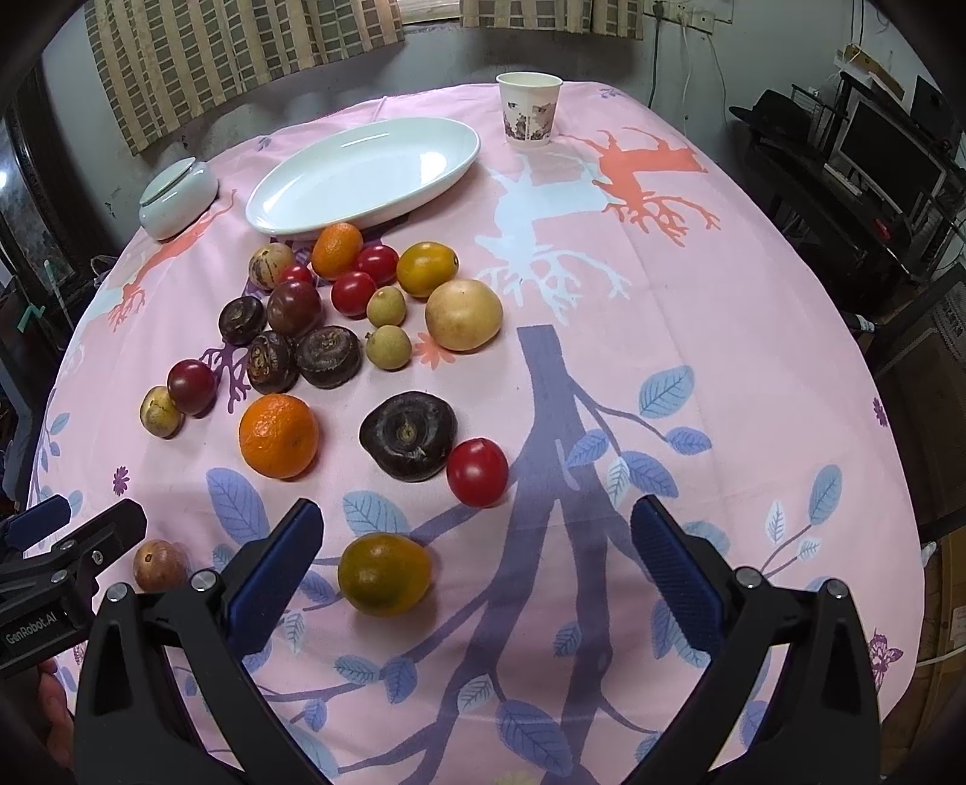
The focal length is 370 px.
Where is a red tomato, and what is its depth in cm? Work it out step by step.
Position in the image: (477, 471)
Edges: (477, 438), (477, 508)
Apparent span = 508 - 438 = 70 px
Real span: about 3.3 cm
Distance = focal length * real span / apparent span = 370 * 3.3 / 70 = 17.4 cm
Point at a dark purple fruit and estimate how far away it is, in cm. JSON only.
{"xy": [408, 433], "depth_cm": 18.1}
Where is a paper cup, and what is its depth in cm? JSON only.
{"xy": [530, 107], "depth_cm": 30.4}
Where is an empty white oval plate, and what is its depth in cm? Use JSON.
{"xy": [363, 173], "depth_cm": 34.9}
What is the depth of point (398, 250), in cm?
27.6
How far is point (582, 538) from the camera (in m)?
0.167
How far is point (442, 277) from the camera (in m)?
0.231
